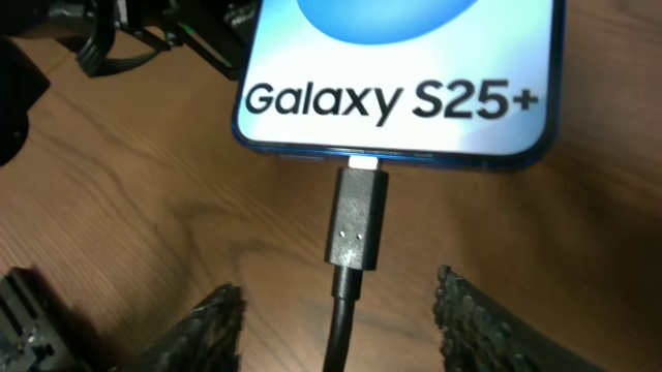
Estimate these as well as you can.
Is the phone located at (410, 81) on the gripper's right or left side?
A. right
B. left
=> A. right
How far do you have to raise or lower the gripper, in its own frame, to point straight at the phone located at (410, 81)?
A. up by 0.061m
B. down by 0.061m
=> A. up by 0.061m
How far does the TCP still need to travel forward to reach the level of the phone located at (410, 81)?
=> 0.008m.
